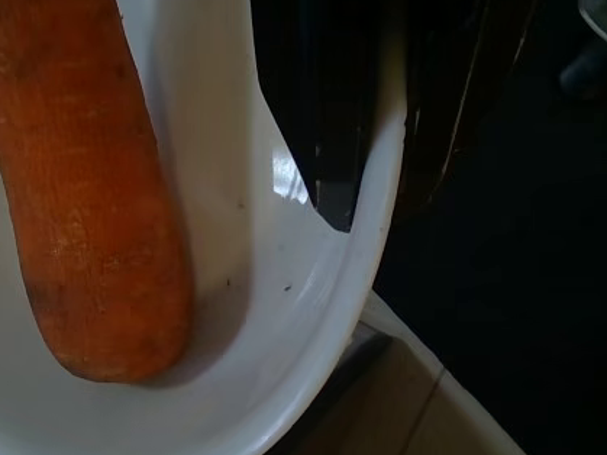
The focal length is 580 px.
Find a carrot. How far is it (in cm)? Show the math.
Pixel: (70, 171)
Opposite edges: (0, 169), (151, 124)
Size in pixels = √((151 - 0)² + (169 - 124)²) = 158 px
Real size ≈ 3.2 cm
Distance = focal length × real size / size in pixels = 580 × 3.2 / 158 = 11.7 cm
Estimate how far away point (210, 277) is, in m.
0.132
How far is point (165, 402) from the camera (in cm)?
12.3
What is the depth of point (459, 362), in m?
0.731
